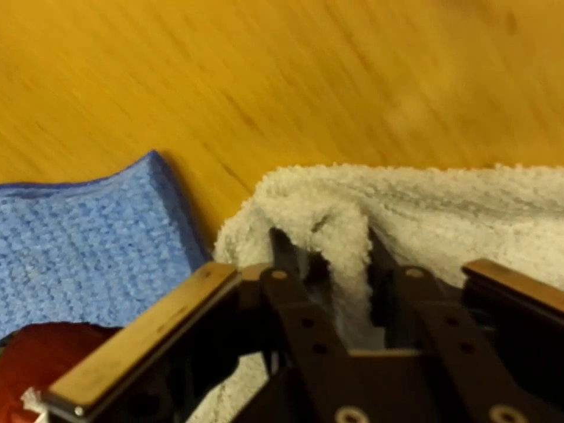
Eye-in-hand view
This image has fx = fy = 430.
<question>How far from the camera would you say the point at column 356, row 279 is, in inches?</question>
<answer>6 inches.</answer>
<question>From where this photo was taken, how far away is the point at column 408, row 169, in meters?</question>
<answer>0.17 meters.</answer>
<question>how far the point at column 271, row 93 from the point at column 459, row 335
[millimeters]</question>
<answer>101 millimeters.</answer>
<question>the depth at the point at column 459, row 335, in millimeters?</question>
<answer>92 millimeters.</answer>
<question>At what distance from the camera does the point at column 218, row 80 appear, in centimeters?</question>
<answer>15 centimeters.</answer>
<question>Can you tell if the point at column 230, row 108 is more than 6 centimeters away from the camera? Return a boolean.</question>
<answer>True</answer>
